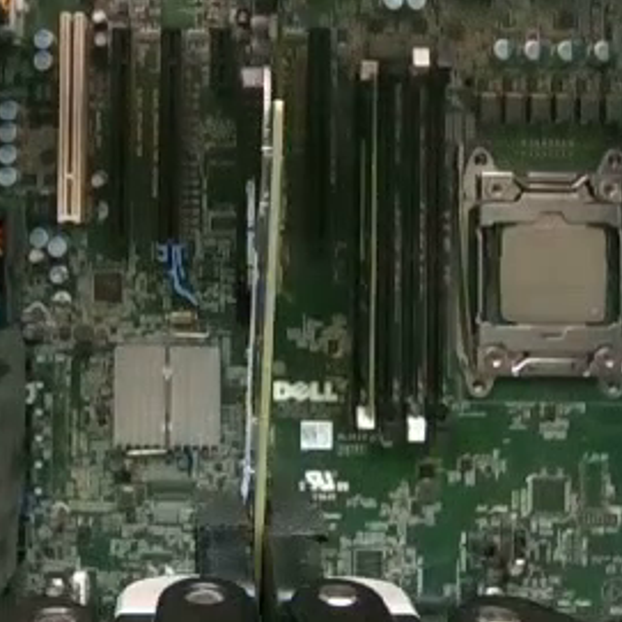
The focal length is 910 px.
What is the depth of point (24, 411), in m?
0.35
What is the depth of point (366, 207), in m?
0.38
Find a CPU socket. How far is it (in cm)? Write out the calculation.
Location: (549, 306)
Endpoints: (550, 173), (550, 377)
Size in the image = 377 - 173 = 204 px
Actual size ≈ 8.4 cm
Depth = focal length × actual size / size in the image = 910 × 8.4 / 204 = 37.5 cm
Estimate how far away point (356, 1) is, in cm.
38.3
